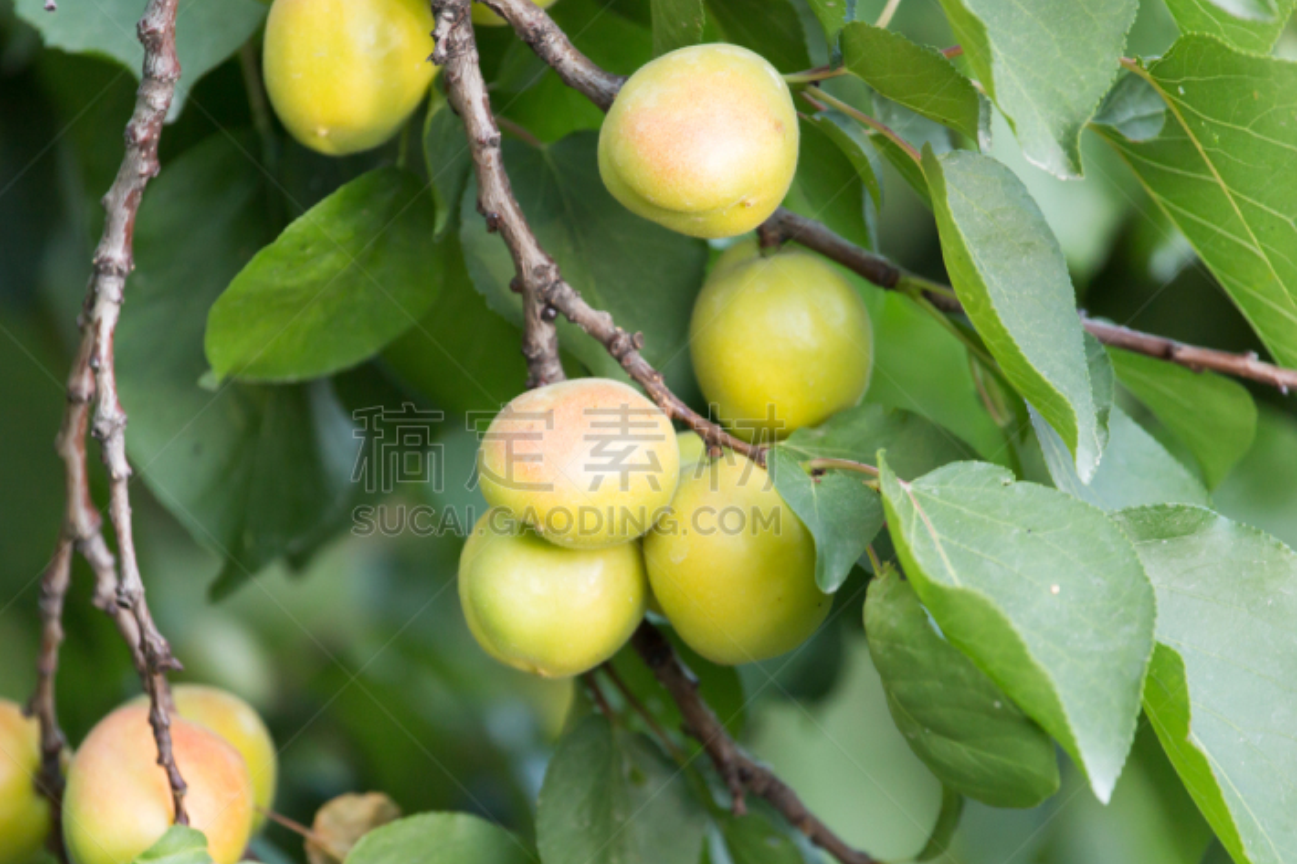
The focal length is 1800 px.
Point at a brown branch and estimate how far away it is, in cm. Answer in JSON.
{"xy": [811, 826], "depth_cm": 40.6}
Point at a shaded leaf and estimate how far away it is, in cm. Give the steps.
Location: (1034, 601)
Opposite edges: (885, 463), (1133, 737)
Size in the image = sqrt((1133 - 885)^2 + (737 - 463)^2) = 370 px
Actual size ≈ 6.2 cm
Distance = focal length * actual size / size in the image = 1800 * 6.2 / 370 = 30.2 cm
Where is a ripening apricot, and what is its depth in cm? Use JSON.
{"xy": [347, 48], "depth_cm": 37.4}
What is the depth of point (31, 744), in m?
0.436
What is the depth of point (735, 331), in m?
0.375
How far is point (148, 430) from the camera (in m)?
0.430
